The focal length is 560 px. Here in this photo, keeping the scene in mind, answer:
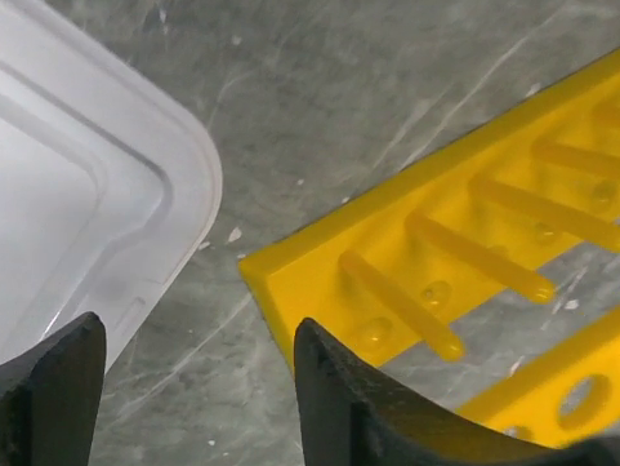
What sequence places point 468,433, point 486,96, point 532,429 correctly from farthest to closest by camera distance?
point 486,96 > point 532,429 > point 468,433

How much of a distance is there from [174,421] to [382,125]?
15.3 cm

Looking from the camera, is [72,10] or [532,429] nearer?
[72,10]

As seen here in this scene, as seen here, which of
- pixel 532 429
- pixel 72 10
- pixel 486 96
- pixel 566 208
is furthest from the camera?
pixel 486 96

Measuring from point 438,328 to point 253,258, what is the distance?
7.6 centimetres

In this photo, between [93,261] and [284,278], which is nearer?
[93,261]

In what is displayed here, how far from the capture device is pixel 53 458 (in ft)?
0.303

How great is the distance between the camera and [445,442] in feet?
0.225

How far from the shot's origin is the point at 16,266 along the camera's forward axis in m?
0.167

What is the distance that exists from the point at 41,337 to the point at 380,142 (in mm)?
150

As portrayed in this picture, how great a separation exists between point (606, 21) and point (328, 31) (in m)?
0.134

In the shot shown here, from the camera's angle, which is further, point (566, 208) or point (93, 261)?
point (566, 208)

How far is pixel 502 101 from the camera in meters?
0.254

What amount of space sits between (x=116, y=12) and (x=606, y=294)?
0.297 metres

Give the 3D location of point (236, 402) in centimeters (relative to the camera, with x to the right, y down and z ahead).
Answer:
(-3.3, 7.6, 24.7)

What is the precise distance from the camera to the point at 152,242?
190 millimetres

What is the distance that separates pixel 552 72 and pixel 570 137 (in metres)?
0.029

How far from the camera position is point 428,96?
0.236 m

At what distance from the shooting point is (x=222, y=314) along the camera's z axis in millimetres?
228

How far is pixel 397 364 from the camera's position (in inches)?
11.14

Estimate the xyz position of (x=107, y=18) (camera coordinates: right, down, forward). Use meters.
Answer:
(-0.064, -0.068, 0.171)

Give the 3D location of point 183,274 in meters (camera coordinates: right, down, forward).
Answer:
(-0.050, 0.016, 0.213)

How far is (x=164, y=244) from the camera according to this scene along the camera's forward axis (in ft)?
0.633
